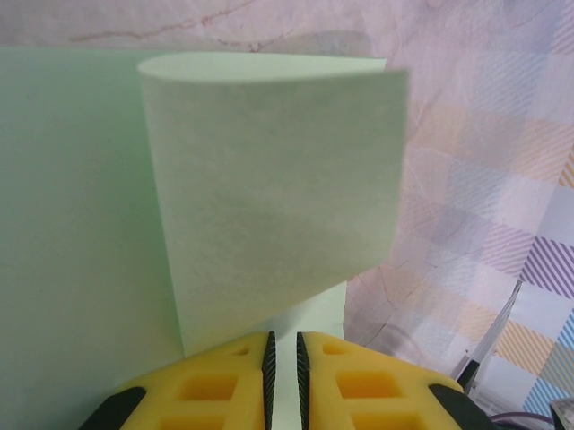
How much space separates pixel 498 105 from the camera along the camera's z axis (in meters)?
0.167

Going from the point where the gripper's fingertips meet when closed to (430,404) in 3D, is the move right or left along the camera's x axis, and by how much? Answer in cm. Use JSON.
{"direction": "right", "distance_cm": 2.3}

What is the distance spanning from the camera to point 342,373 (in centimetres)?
6.8

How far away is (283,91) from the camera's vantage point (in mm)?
67

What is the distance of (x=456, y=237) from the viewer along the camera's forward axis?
0.196 m

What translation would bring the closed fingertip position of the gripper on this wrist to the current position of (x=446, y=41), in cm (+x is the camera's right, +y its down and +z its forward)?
(5.0, -8.9, 1.5)

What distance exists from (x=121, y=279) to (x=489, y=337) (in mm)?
575

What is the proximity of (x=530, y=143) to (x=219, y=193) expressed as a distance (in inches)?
10.69

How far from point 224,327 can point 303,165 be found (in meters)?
0.040

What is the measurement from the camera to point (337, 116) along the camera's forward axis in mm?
81

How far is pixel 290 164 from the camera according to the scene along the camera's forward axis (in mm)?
74

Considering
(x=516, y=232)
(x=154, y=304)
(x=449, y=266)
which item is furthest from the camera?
(x=516, y=232)

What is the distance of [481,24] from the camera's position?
0.398ft

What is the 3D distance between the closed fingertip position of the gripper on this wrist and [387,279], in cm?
6.4

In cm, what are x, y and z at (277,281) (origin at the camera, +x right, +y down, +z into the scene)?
(-0.1, 1.6, 8.6)

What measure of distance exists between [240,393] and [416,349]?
0.191 metres

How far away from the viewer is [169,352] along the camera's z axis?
7.0 cm

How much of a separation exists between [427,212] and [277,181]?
97mm

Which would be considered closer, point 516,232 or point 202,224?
point 202,224

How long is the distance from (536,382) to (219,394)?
2.565 ft

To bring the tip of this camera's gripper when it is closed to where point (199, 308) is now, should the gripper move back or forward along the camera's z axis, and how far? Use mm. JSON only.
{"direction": "back", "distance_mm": 21}

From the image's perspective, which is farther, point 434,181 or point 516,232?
point 516,232

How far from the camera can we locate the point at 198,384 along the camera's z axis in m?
0.069

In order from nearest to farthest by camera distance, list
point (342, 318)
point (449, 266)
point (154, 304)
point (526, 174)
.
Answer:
point (154, 304) → point (342, 318) → point (449, 266) → point (526, 174)

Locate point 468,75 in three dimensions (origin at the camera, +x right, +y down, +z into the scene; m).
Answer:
(0.069, -0.052, 0.129)

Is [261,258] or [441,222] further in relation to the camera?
[441,222]

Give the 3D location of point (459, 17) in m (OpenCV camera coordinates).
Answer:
(0.055, -0.062, 0.108)
